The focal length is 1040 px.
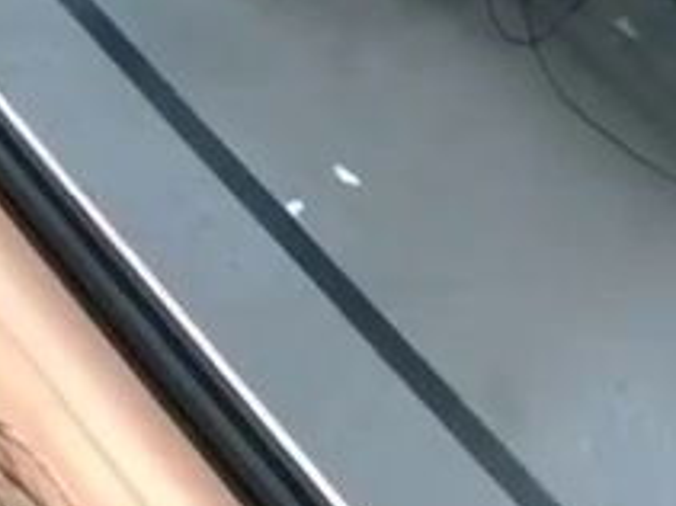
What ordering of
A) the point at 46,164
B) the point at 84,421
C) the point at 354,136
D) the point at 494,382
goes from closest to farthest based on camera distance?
the point at 84,421
the point at 46,164
the point at 494,382
the point at 354,136

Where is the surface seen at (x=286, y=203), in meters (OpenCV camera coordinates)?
(-0.094, -0.090, 1.843)

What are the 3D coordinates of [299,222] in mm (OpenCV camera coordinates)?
(-71, -56, 1828)

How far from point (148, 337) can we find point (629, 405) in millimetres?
1690

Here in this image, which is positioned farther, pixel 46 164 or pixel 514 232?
pixel 514 232

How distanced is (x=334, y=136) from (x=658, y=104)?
1175 mm

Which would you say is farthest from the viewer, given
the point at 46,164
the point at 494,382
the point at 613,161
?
the point at 613,161

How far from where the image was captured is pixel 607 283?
2.180 meters

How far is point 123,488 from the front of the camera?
39.0 centimetres

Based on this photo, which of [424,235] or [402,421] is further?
[424,235]

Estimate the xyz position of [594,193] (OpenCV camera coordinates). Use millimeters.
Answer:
(571, -138, 2387)

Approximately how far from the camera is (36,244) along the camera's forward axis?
1.426 feet

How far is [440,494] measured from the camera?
161.4cm

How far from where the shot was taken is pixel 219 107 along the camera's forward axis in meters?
1.913

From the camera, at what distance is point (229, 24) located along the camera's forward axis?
2.085 m

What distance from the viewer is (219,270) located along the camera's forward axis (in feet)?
5.455

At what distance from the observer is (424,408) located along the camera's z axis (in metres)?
1.711

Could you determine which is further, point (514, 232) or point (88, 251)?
point (514, 232)

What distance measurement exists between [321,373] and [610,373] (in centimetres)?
64.5

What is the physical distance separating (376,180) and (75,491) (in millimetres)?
1658

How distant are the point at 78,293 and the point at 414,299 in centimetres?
144.9

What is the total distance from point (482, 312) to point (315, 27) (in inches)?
28.99

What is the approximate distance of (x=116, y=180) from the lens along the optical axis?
1664 millimetres
